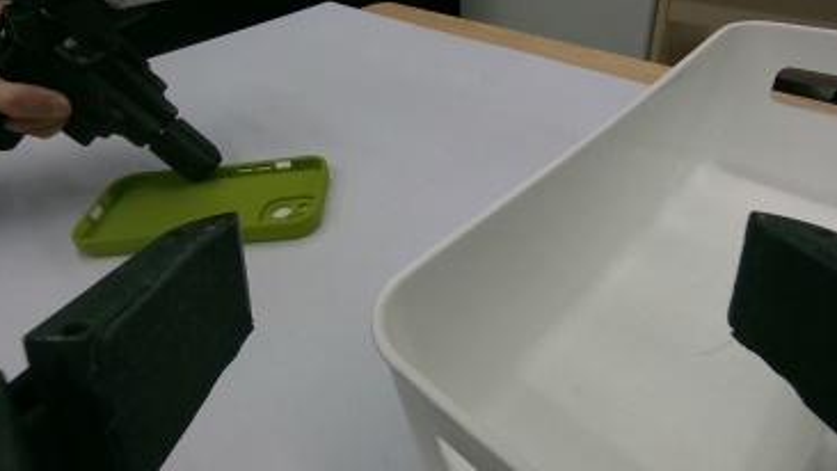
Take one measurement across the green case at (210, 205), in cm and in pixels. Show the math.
Real size ≈ 15.7 cm
Endpoints: (84, 218), (325, 194)
Size in the image = √((325 - 84)² + (218 - 194)²) = 242 px
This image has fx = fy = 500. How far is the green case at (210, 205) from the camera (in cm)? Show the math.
Distance from the camera = focal length × real size / size in the image = 500 × 15.7 / 242 = 32.4 cm
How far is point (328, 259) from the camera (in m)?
0.282
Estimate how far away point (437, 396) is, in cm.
10.8
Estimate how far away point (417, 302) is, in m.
0.143
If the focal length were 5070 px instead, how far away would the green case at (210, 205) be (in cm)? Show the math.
Distance from the camera = focal length × real size / size in the image = 5070 × 15.7 / 242 = 328.9 cm
